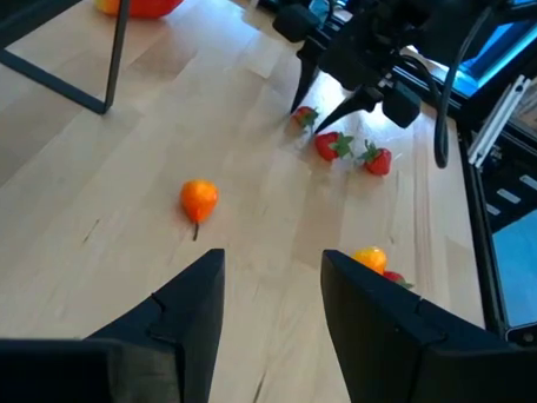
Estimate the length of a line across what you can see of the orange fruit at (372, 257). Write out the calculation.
Physical span: about 2.7 cm
Endpoints: (360, 250), (386, 265)
Apparent span = sqrt((386 - 360)^2 + (265 - 250)^2) = 30 px
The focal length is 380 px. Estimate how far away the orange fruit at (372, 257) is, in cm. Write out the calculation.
Distance from the camera = focal length * physical span / apparent span = 380 * 2.7 / 30 = 34.2 cm
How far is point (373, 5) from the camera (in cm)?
37.4
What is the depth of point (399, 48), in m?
0.38
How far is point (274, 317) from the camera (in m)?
0.31
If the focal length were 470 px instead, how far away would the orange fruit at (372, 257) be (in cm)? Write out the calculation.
Distance from the camera = focal length * physical span / apparent span = 470 * 2.7 / 30 = 42.3 cm
